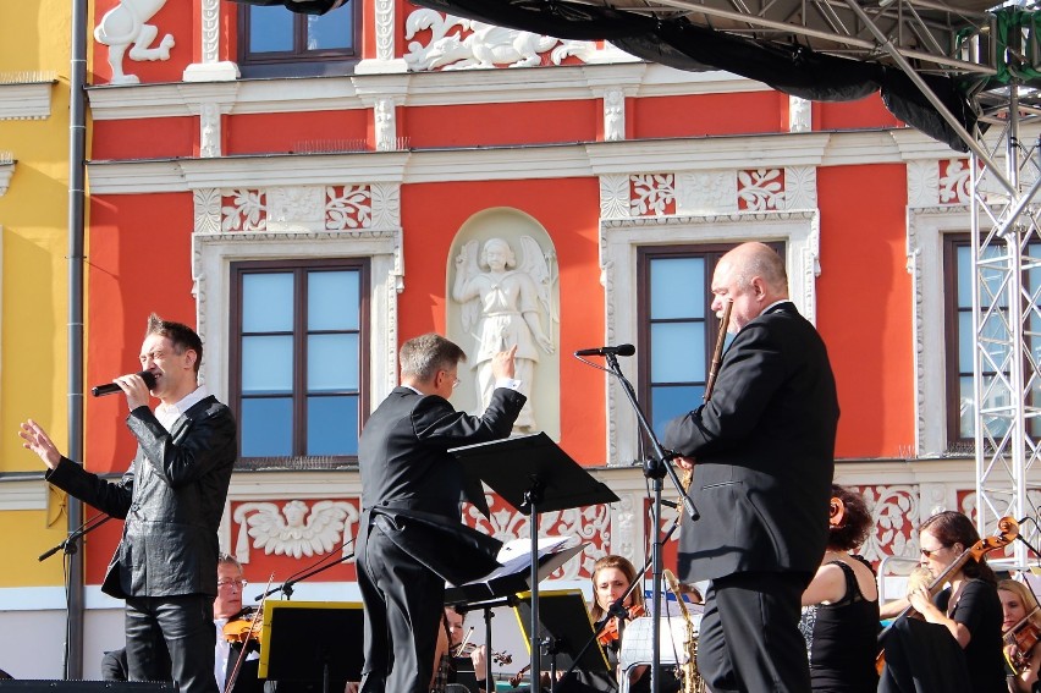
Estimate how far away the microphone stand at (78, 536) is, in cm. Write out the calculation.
Opposite edges: (41, 561), (107, 515)
Real span ≈ 41.6 cm
Apparent span = √((107 − 41)² + (561 − 515)²) = 80 px
Focal length ≈ 3680 px
Distance = focal length × real span / apparent span = 3680 × 41.6 / 80 = 1913.6 cm
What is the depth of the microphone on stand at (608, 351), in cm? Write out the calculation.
Opposite edges: (576, 351), (635, 351)
Real span ≈ 24.6 cm
Apparent span = 635 − 576 = 59 px
Distance = focal length × real span / apparent span = 3680 × 24.6 / 59 = 1534.4 cm
